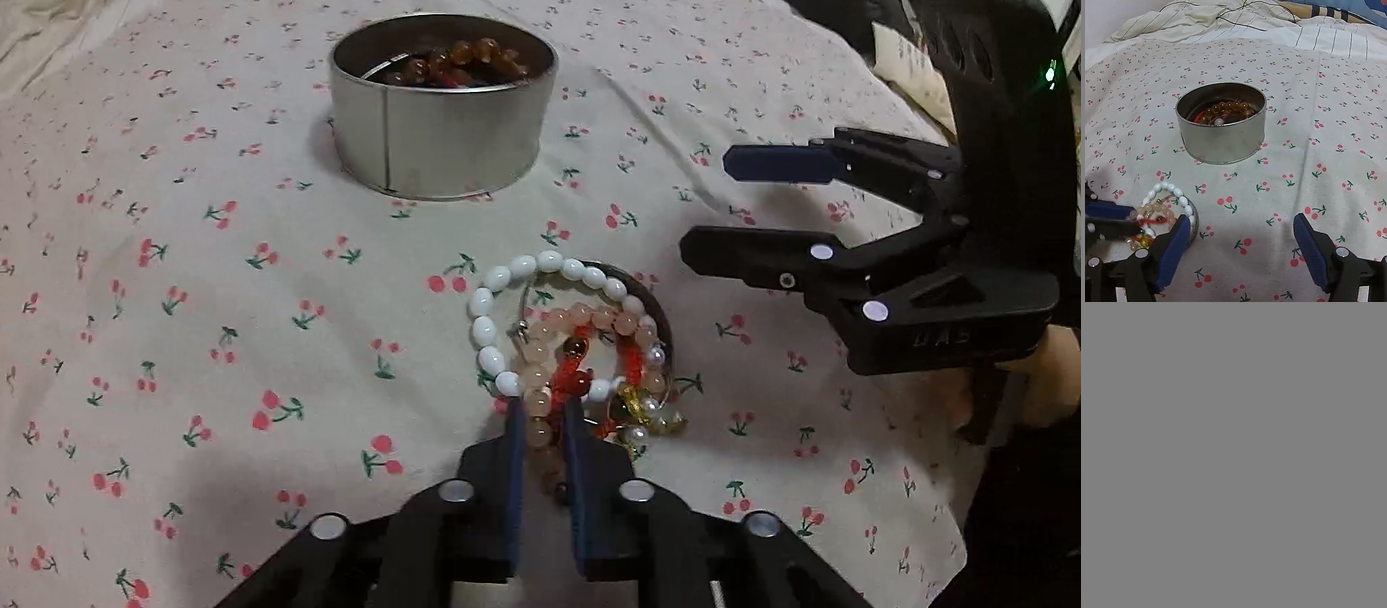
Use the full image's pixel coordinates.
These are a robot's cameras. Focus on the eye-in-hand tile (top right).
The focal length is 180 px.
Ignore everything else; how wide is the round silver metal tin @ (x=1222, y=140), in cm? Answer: 8.7 centimeters.
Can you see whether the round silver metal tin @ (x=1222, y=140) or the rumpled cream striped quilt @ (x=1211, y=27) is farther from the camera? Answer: The rumpled cream striped quilt.
